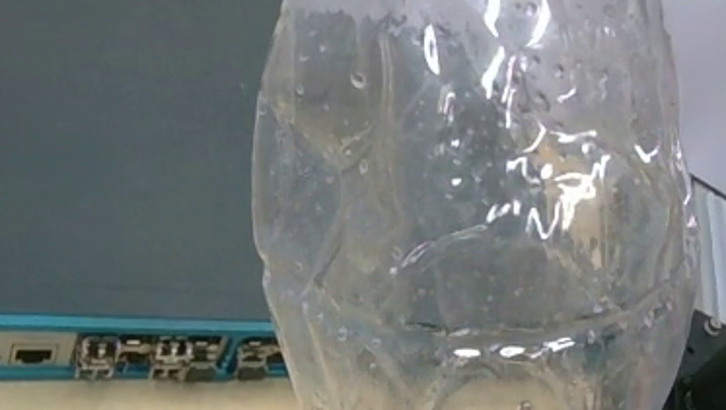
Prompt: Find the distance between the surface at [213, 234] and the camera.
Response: 0.419 m

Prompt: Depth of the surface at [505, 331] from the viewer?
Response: 0.080 m

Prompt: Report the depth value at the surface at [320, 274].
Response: 0.086 m

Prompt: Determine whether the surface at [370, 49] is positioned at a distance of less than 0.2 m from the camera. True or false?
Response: true

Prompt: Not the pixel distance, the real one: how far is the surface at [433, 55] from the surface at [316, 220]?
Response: 0.020 m

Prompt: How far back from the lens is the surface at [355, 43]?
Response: 0.084 m

